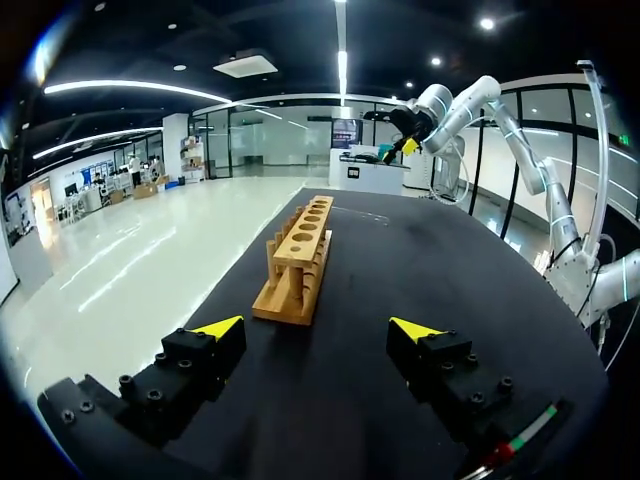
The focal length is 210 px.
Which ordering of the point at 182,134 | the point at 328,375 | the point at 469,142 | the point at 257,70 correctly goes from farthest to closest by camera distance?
the point at 182,134 > the point at 469,142 > the point at 257,70 > the point at 328,375

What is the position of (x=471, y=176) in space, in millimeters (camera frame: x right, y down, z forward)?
(3279, -1518, 3710)

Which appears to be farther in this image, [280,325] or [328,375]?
[280,325]

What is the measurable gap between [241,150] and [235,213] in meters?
3.369

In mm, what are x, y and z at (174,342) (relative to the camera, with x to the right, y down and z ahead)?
(-65, 43, 66)

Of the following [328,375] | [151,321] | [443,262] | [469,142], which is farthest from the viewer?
[469,142]

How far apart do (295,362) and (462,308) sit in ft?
0.764

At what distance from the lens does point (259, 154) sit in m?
5.638

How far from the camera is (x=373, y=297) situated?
0.907ft

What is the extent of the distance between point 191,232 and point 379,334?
3.142 metres

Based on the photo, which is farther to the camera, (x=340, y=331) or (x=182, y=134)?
(x=182, y=134)

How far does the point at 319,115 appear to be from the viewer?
523.9 cm

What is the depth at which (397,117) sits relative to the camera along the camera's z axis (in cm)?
45.2

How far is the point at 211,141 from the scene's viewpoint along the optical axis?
532.2cm

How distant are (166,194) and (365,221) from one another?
622.2cm

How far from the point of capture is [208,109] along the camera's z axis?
15.497 ft

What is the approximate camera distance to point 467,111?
1.478 feet

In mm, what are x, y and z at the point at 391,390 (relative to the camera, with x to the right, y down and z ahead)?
(60, 132, 150)

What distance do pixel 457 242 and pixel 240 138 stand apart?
6.534m

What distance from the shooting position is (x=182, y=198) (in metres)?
4.155

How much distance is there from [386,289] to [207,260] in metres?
2.165

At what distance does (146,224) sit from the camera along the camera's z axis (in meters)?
2.863

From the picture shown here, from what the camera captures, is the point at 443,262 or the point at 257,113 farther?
the point at 257,113
